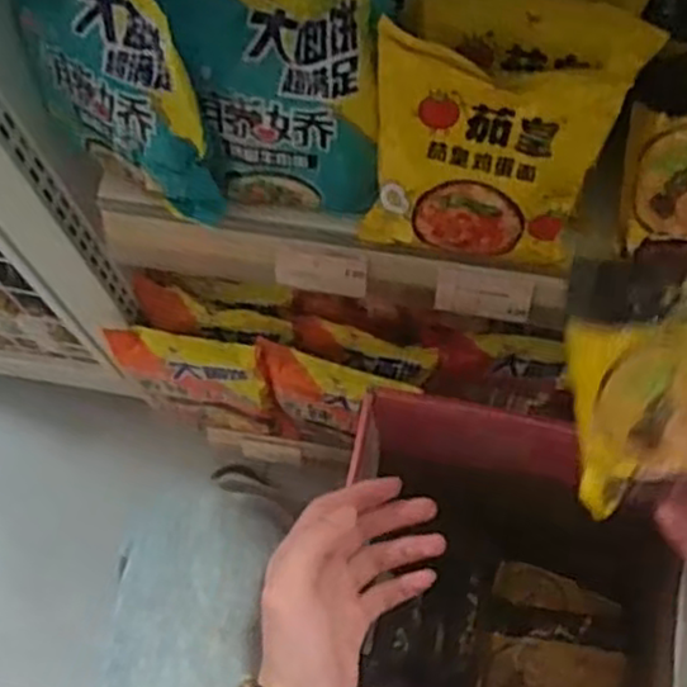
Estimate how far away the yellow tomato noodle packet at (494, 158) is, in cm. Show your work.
Edges: (376, 43), (625, 101)
Actual size ≈ 15.9 cm
Apparent size = √((625 - 376)² + (101 - 43)²) = 256 px
Focal length ≈ 860 px
Distance from the camera = focal length × actual size / apparent size = 860 × 15.9 / 256 = 53.4 cm
